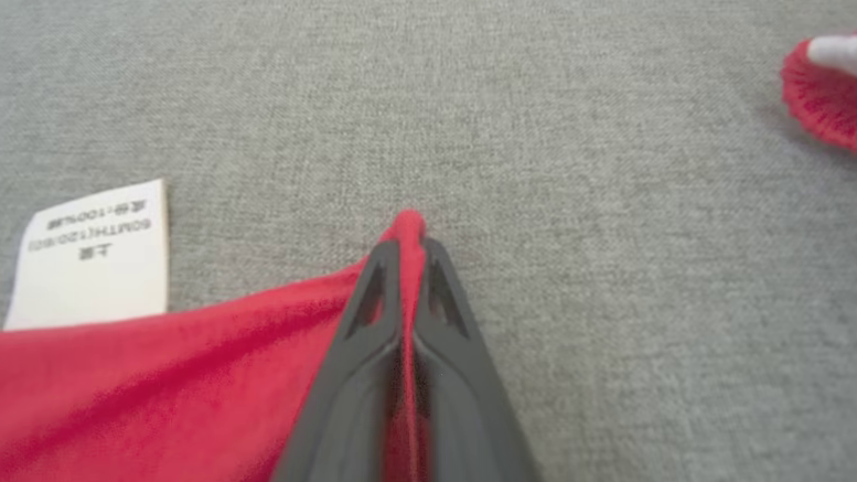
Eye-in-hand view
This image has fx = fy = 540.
Not the pixel distance, the real one: how far is the red garment at pixel column 32, row 461 from the white care label at pixel column 90, row 268 in m? Round it. Reply in plain English.
The white care label at pixel column 90, row 268 lies at a distance from the red garment at pixel column 32, row 461 of about 0.03m.
How wide must the gripper open to fit around the white care label in m? Round it. Reply in plain English.
The span of the white care label from edge to edge is 0.03m.
How far back from the lens is the white care label in m? Round it. Reply in plain English.
Relative to the camera, the white care label sits at a depth of 0.10m.
